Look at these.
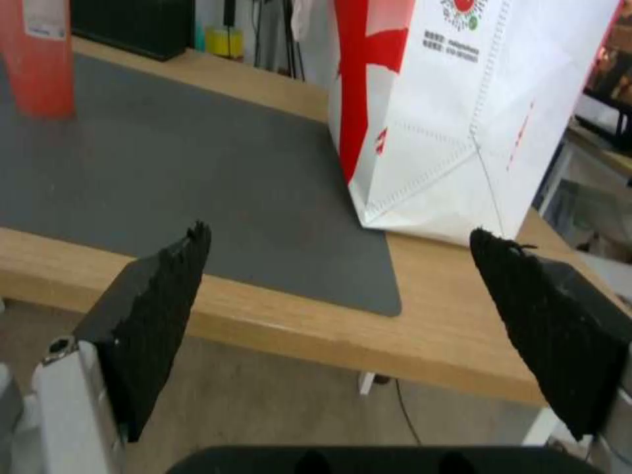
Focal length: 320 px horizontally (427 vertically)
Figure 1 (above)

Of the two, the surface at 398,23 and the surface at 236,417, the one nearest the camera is the surface at 398,23.
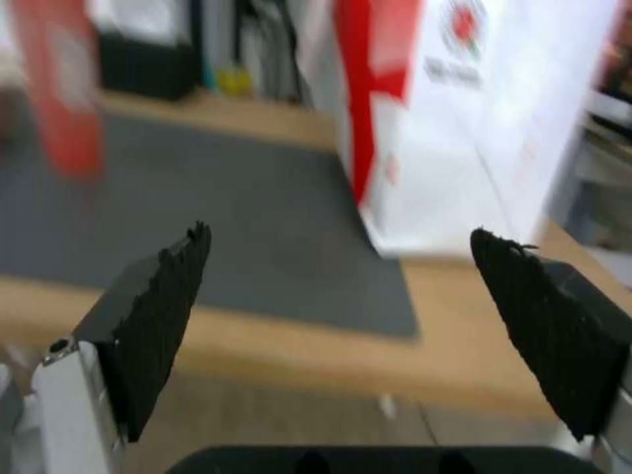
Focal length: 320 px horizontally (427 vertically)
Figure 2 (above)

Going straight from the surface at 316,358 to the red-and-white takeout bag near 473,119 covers 24.1 cm.
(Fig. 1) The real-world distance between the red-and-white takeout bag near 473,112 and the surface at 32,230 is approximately 40.8 cm.
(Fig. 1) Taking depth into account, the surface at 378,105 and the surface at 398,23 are 5.8 cm apart.
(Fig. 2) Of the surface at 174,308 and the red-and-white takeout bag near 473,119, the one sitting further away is the red-and-white takeout bag near 473,119.
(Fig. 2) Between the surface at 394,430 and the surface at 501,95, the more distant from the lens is the surface at 394,430.
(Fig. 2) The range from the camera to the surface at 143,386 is 8.1 cm.
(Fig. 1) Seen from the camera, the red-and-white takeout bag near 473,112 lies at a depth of 32.1 cm.
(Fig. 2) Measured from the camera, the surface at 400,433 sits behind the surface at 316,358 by 90.6 cm.
